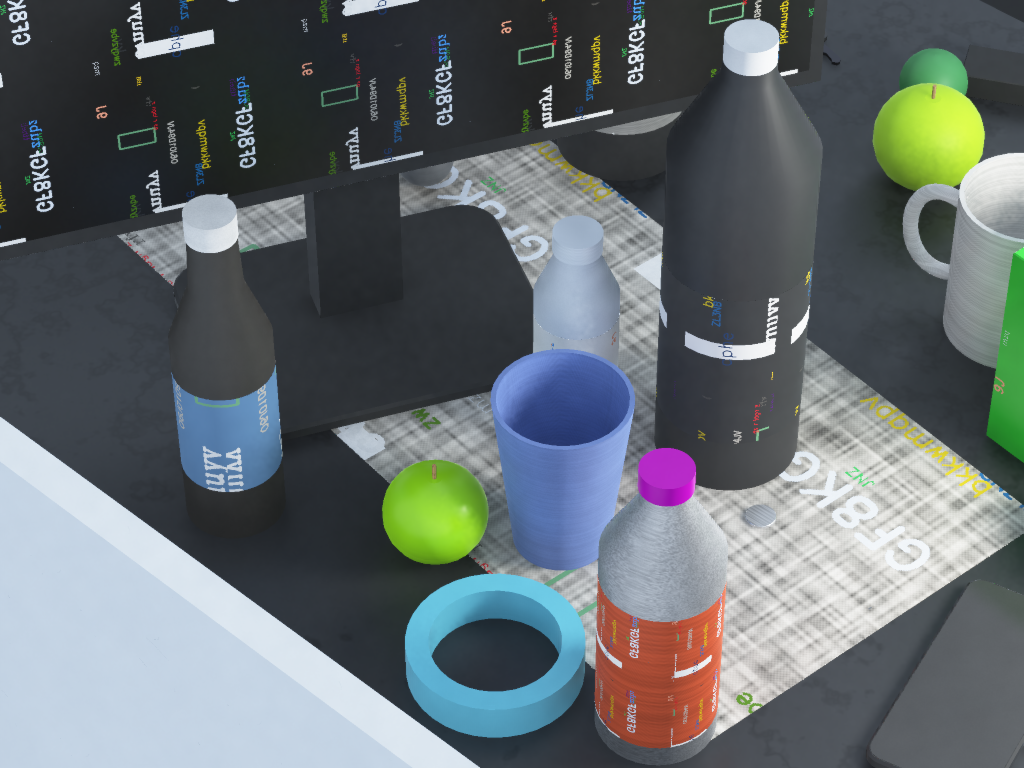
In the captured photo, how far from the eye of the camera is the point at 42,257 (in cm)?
202.4

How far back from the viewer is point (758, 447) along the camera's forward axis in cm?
184.9

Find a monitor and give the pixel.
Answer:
(342, 140)

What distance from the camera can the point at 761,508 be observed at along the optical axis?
6.090ft

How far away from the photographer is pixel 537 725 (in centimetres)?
173.4

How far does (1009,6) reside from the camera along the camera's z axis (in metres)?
3.463

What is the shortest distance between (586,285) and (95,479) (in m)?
0.325

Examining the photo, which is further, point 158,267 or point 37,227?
point 158,267

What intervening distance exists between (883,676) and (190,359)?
1.423ft

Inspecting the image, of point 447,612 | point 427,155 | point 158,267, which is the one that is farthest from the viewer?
point 158,267

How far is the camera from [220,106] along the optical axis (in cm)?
181.2

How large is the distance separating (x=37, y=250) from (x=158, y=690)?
428 millimetres

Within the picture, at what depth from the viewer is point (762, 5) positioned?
6.228 ft

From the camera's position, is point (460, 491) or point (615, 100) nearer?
point (460, 491)

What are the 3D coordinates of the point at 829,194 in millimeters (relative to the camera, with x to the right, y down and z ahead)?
(213, -127, 2068)

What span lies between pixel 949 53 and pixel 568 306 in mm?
431

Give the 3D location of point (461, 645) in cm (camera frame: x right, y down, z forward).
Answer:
(-2.9, 15.1, 178.1)

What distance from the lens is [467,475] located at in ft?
5.930
